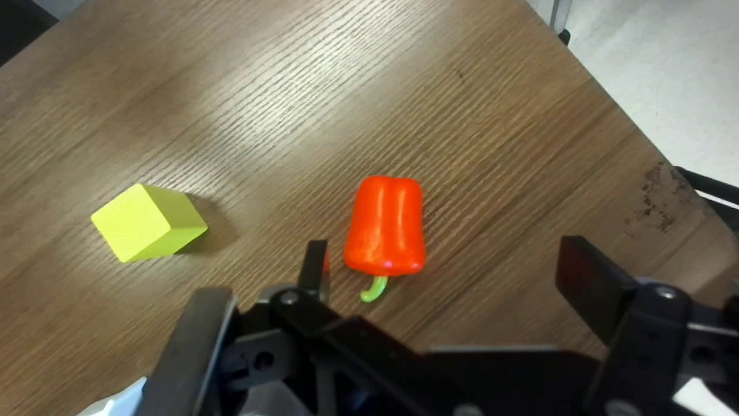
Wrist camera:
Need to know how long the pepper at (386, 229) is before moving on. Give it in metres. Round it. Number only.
0.07

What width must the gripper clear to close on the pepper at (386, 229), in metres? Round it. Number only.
0.05

